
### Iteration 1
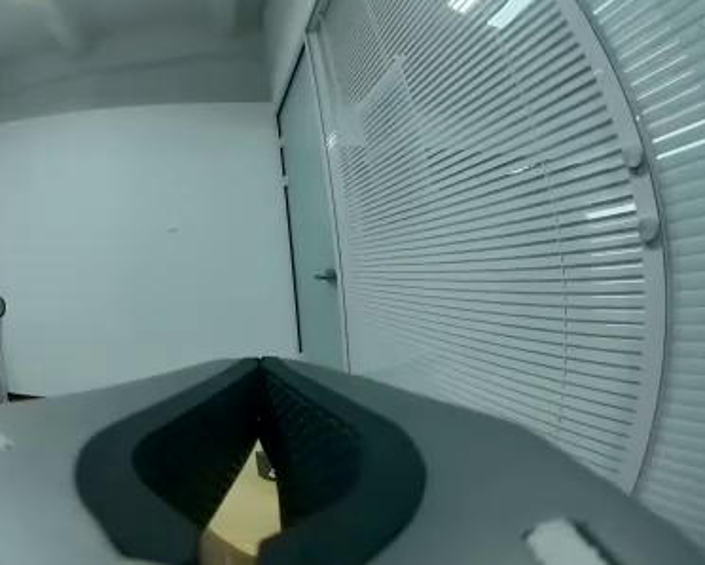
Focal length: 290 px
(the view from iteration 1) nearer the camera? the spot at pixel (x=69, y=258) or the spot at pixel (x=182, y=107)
spot at pixel (x=69, y=258)

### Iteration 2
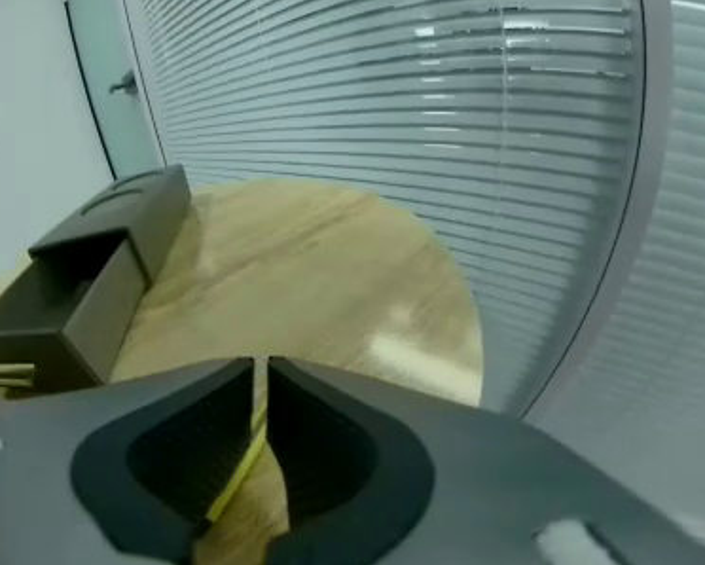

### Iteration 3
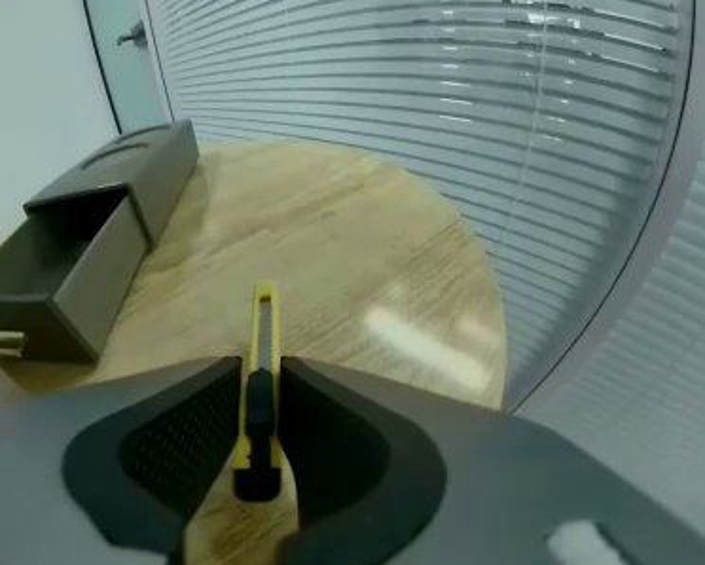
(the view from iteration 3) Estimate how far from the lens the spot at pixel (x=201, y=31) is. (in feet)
1.4
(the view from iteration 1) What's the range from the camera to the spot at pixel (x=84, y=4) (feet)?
3.1
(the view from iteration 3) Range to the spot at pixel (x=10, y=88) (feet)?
1.7
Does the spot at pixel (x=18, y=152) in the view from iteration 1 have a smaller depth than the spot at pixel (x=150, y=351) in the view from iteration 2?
no
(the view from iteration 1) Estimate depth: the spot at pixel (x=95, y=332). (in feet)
5.3
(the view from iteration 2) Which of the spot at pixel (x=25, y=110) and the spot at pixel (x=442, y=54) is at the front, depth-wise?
spot at pixel (x=442, y=54)
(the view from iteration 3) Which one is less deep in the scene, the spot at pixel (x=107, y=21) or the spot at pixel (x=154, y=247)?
spot at pixel (x=154, y=247)
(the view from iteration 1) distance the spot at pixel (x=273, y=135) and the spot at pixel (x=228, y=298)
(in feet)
4.4
